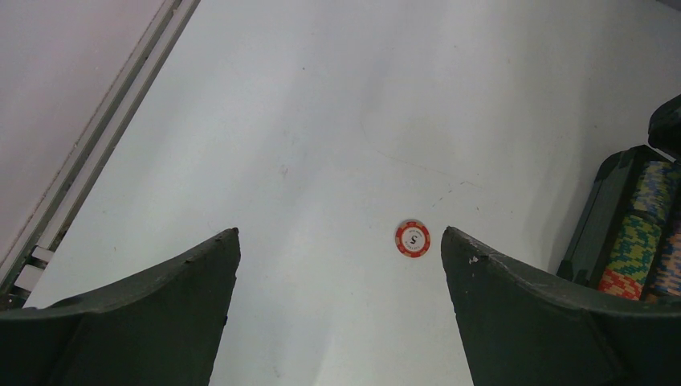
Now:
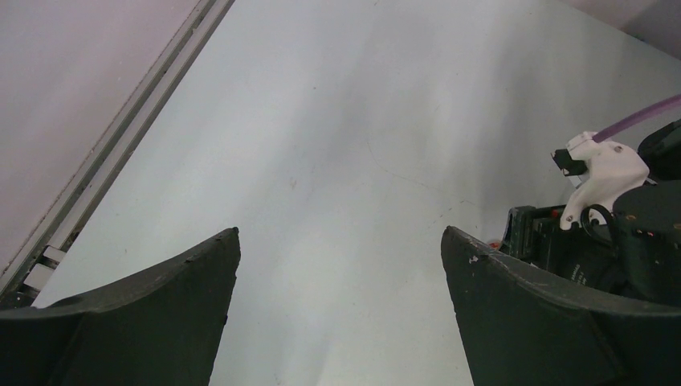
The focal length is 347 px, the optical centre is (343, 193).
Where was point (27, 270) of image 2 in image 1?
[18, 271]
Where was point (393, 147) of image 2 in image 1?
[389, 128]
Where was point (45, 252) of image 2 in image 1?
[33, 253]
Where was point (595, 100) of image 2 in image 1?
[604, 68]
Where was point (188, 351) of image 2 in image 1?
on the gripper
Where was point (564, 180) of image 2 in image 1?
[570, 156]
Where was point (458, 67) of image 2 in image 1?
[456, 40]
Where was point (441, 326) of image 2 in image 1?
[442, 313]
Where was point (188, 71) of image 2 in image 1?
[169, 56]
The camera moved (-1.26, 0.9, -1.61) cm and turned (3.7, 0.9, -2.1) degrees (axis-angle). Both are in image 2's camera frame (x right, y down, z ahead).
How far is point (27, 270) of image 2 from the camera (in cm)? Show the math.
In image 1: (18, 271)
Lens distortion: small
Corrected for the turn = (18, 271) rotated by (-3.7, -0.9, 2.1) degrees = (-1, 284)
Shift in x = -1 - 27 = -28 px
Pixels from centre = -1 - 343 = -344 px
Depth = (focal length × move right - pixels from centre × move ahead) / shift = (347 × (-1.26) - (-344) × (-1.61)) / (-28) = (-437.22 - 553.84) / (-28) = -991.06 / (-28) = 35.4 cm
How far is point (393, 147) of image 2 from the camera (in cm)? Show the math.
In image 1: (389, 128)
Lens distortion: small
Corrected for the turn = (389, 128) rotated by (-3.7, -0.9, 2.1) degrees = (385, 153)
Shift in x = 385 - 393 = -8 px, too small to triangulate
Estimated depth ≈ 42.9 cm
